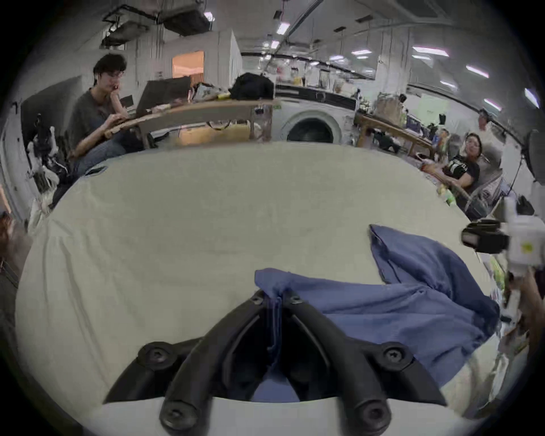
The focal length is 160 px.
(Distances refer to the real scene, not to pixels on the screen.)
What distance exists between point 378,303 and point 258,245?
204 mm

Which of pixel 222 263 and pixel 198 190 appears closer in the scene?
pixel 222 263

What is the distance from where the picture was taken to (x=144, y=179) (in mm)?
413

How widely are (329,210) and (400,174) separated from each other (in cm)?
57.6

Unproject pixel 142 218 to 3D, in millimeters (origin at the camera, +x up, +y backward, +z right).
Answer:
(1, -290, -294)

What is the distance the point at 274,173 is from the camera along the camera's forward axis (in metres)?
0.456

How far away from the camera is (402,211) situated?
0.387 meters

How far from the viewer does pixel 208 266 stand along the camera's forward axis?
9.10 inches

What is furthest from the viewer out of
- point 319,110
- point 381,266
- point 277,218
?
point 319,110

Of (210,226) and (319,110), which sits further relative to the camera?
(319,110)

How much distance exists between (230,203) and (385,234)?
0.328 meters

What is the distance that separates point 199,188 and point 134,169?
39.9 cm

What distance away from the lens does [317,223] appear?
0.324 m

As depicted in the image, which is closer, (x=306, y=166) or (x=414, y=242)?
(x=414, y=242)

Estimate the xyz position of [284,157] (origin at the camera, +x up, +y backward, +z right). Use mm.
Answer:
(217, -551, 41)

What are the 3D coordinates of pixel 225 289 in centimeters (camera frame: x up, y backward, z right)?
(-10.0, -20.7, -6.7)

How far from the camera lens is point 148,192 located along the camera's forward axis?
36.1cm

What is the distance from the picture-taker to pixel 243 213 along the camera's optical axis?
1.073 feet

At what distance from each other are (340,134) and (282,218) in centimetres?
107.2

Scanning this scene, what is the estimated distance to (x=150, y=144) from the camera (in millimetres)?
844

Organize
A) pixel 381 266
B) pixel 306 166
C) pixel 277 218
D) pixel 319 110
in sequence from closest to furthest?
pixel 381 266
pixel 277 218
pixel 306 166
pixel 319 110

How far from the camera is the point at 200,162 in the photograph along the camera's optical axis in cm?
49.4

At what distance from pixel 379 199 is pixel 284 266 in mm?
364
